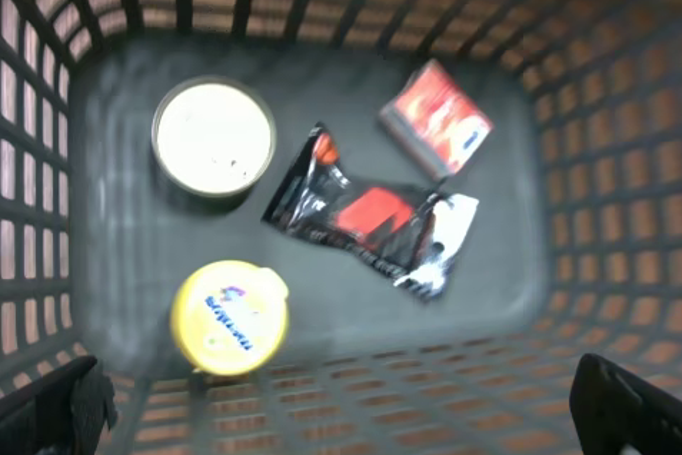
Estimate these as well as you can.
- Of right or left, which half of the picture lacks the part of the basket located at (621, 57)?
- Left.
- Is the pixel column number of the yellow-lidded tub located at (230, 318) higher than that of the image's centre column?
- No.
